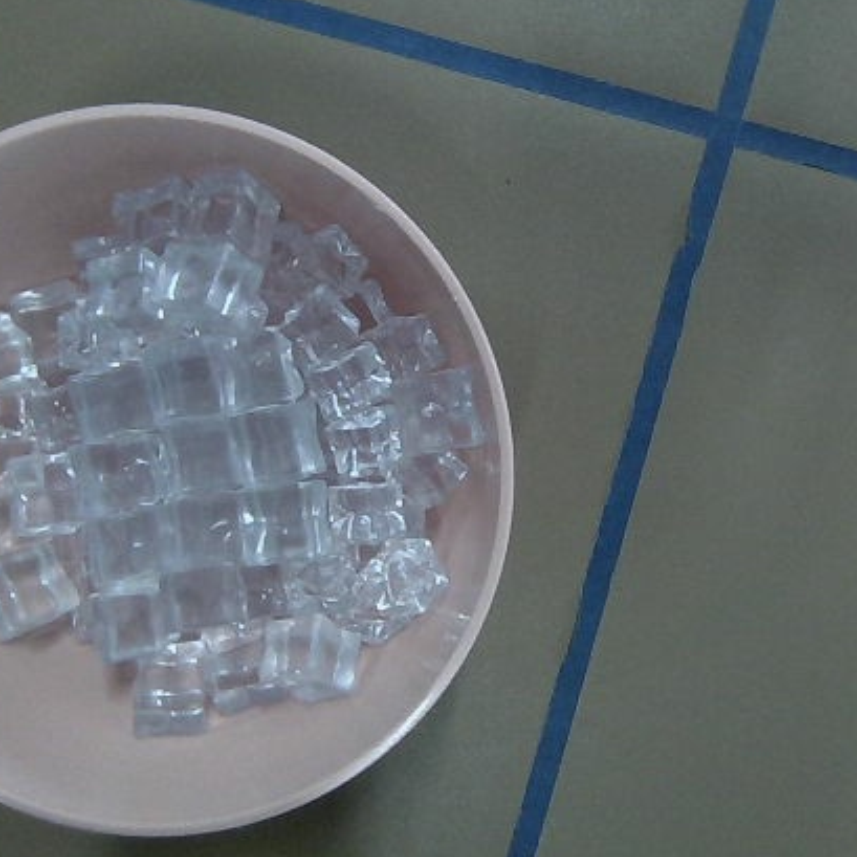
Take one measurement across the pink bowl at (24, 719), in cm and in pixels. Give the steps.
Real size ~ 19.9 cm
Opposite edges: (173, 107), (173, 832)
Size in pixels = 832 - 107 = 725 px
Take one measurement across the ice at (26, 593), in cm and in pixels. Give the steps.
Real size ~ 2.6 cm
Opposite edges: (8, 553), (41, 626)
Size in pixels = sqrt((41 - 8)**2 + (626 - 553)**2) = 80 px
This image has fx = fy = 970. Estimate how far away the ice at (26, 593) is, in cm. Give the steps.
Distance from the camera = focal length * real size / size in pixels = 970 * 2.6 / 80 = 31.5 cm
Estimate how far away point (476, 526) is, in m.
0.290
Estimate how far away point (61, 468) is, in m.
0.312
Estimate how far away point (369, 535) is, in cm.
31.0
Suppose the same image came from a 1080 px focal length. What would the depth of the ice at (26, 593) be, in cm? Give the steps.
Distance from the camera = focal length * real size / size in pixels = 1080 * 2.6 / 80 = 35.1 cm
